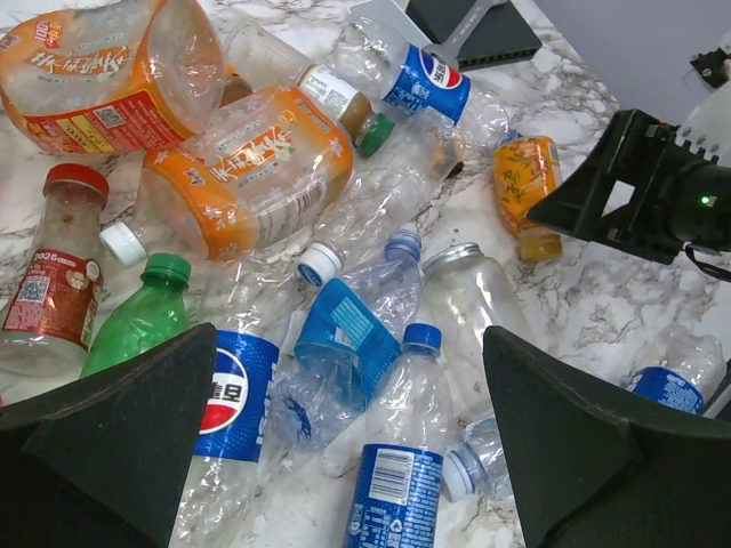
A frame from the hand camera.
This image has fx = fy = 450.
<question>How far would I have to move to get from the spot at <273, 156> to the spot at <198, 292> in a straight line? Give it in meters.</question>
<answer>0.122 m</answer>
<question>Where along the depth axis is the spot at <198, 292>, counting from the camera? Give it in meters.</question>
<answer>0.352 m</answer>
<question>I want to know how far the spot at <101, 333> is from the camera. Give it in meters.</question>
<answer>0.272 m</answer>
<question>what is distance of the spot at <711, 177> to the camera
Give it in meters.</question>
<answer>0.297 m</answer>
